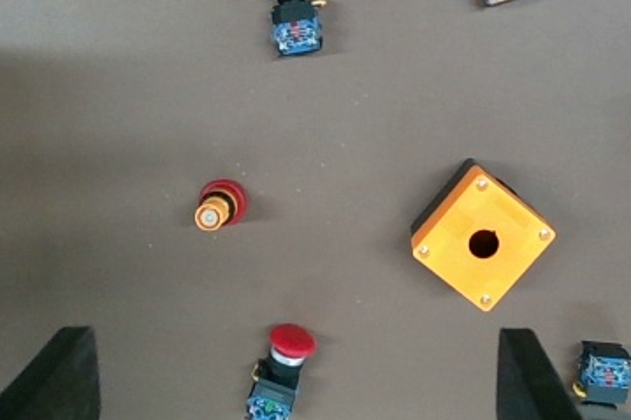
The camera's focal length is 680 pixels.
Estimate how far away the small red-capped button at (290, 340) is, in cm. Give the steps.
Physical span ≈ 3.8 cm
Edge pixels: (271, 331), (314, 352)
Span in the image = √((314 - 271)² + (352 - 331)²) = 48 px
Distance from the camera = focal length · physical span / span in the image = 680 · 3.8 / 48 = 53.8 cm
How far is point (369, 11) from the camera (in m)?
0.53
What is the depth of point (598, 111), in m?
0.53
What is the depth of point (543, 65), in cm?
52.8
